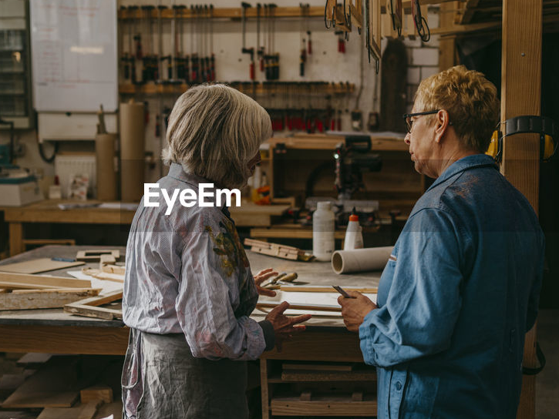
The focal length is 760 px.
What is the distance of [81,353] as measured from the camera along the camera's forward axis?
259 centimetres

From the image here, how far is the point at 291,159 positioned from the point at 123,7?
6.01 ft

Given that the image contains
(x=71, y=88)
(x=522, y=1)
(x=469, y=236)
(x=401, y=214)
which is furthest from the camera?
(x=71, y=88)

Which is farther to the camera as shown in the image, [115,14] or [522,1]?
[115,14]

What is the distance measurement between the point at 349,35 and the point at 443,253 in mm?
4180

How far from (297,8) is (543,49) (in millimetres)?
1864

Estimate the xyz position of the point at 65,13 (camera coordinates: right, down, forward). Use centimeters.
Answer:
(-164, -150, 580)

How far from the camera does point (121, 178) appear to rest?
562cm

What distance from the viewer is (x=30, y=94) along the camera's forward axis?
19.4 ft

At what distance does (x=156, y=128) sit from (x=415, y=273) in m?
4.52

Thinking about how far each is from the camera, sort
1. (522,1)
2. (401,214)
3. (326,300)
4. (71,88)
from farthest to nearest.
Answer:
(71,88), (401,214), (326,300), (522,1)

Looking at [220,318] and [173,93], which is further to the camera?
[173,93]

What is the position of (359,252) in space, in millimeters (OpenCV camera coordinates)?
(334, 178, 3195)

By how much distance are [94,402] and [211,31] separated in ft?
11.9

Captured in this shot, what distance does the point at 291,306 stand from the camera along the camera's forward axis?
8.59 feet

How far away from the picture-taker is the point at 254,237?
4682mm

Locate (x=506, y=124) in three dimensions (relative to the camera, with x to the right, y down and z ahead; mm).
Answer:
(624, -234, 2101)

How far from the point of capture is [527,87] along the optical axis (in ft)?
6.84

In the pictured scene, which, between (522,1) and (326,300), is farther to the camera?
(326,300)

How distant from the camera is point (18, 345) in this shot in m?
2.62

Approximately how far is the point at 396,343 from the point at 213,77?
4430 mm

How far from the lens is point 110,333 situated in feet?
8.56

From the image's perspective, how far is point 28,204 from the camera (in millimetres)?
5393
